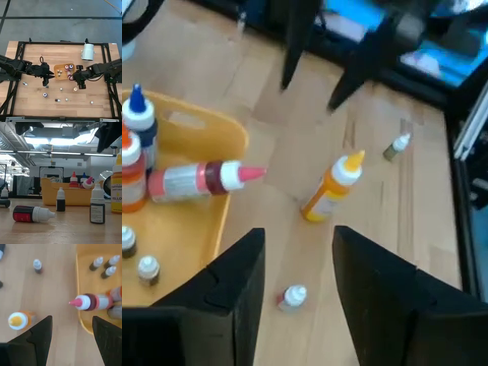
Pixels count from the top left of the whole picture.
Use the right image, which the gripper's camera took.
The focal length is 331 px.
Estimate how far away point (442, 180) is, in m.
0.513
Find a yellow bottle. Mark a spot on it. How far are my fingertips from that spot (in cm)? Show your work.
Where the fingertips would meet: at (299, 243), depth ≈ 11.0 cm
Yellow bottle: at (332, 188), depth ≈ 34.5 cm
Forward = object depth − fingertip depth = 34.5 − 11.0 = 23.5 cm
Right of the fingertips ≈ 5.7 cm
Down from the fingertips ≈ -1.7 cm
Distance = √(forward² + right² + down²) = √(23.5² + 5.7² + (-1.7)²) = 24.2 cm
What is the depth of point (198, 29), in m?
0.535
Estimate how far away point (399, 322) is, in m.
0.064
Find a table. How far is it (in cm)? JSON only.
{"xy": [277, 112], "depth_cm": 48.6}
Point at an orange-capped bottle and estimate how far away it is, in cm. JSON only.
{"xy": [123, 170], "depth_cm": 27.5}
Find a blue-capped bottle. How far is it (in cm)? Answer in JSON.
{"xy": [137, 118], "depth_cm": 28.7}
